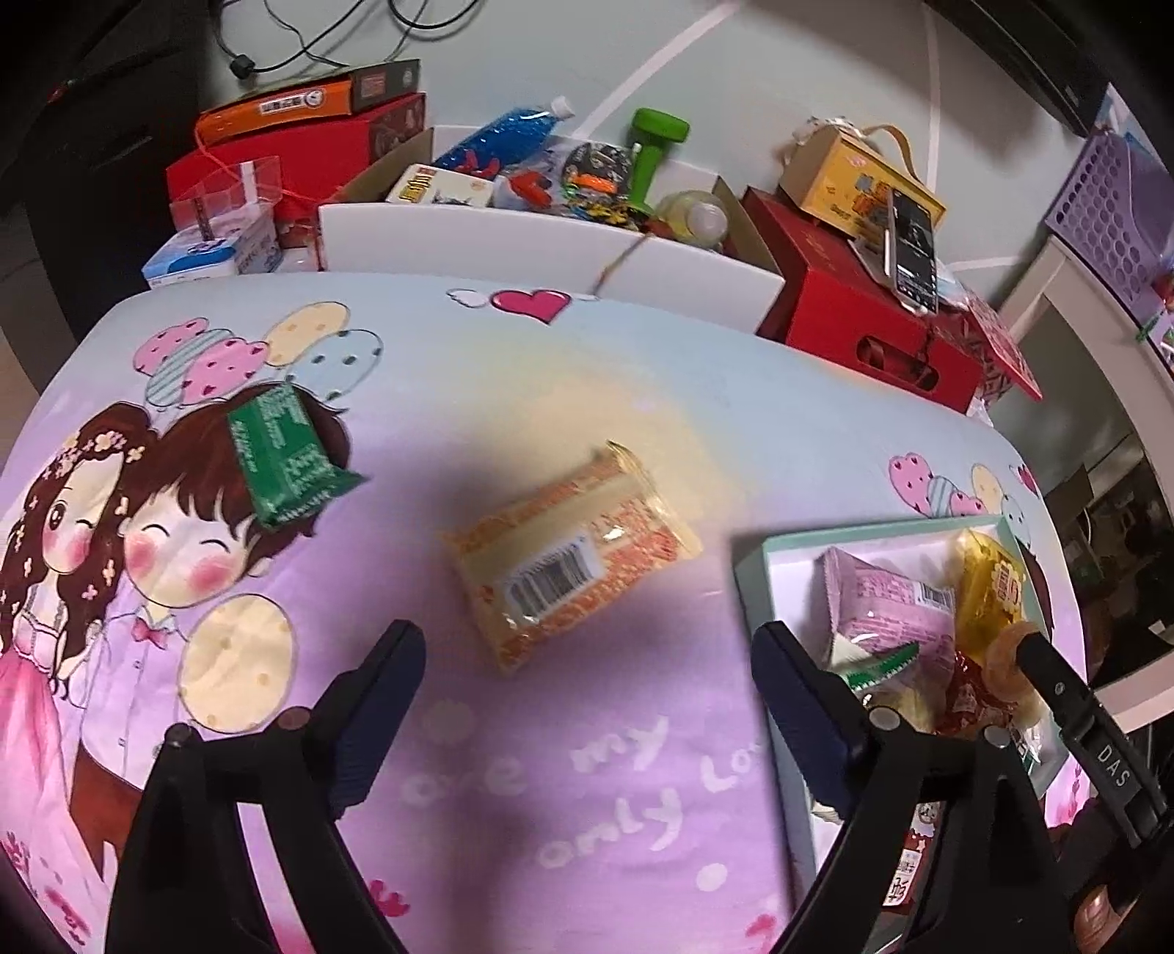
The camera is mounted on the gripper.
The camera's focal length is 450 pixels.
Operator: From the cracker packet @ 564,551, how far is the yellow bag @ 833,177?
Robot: About 22.4 inches
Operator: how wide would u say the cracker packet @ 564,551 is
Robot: About 2.1 inches
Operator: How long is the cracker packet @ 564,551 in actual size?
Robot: About 3.7 inches
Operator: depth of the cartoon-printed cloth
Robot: About 6.0 inches
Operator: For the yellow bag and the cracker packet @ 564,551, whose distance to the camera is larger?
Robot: The yellow bag
